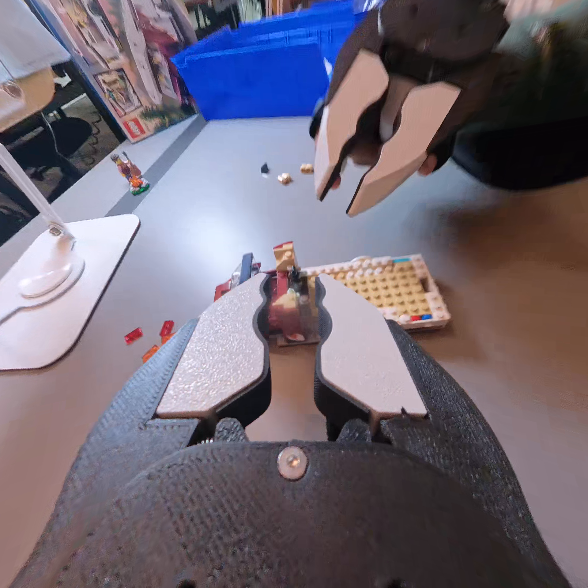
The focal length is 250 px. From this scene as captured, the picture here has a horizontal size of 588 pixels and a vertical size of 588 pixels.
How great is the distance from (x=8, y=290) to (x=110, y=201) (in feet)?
0.605

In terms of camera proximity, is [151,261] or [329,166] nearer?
[329,166]

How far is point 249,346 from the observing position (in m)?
0.082

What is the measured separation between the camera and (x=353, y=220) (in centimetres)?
28.1

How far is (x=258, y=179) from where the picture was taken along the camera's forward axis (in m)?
0.362

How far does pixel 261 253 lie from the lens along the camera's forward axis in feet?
0.908

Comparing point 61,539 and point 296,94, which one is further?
point 296,94

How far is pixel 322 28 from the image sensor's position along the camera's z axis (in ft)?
1.607

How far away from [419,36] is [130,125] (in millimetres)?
571

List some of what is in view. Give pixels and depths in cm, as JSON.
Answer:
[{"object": "dark red cab", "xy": [287, 315], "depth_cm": 16.5}, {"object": "minifigure", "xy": [130, 173], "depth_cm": 42.2}, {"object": "blue bin", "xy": [254, 79], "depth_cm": 42.6}]

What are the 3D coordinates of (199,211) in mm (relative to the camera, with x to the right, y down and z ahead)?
(-132, -115, 343)

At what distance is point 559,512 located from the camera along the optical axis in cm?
13.0

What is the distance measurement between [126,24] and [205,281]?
51.2cm

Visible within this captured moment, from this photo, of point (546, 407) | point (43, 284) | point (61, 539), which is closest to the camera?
point (61, 539)

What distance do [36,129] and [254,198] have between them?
2079 mm

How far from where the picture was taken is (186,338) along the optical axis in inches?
3.33

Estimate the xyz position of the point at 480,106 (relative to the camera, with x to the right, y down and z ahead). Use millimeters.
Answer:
(109, -110, 145)

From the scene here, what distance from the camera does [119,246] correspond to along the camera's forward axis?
1.060ft
